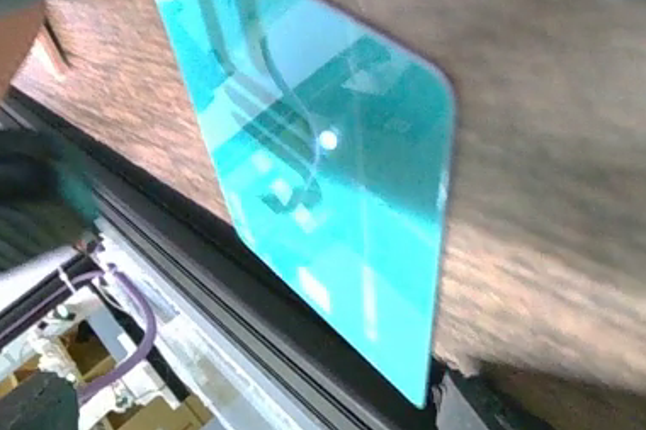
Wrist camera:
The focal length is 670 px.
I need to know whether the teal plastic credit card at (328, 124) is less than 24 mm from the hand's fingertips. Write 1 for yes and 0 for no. 0
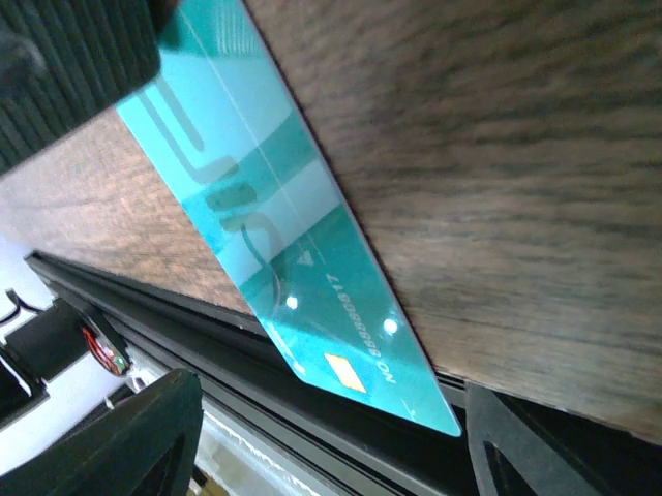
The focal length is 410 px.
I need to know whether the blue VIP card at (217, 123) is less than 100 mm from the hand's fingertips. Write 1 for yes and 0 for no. 1
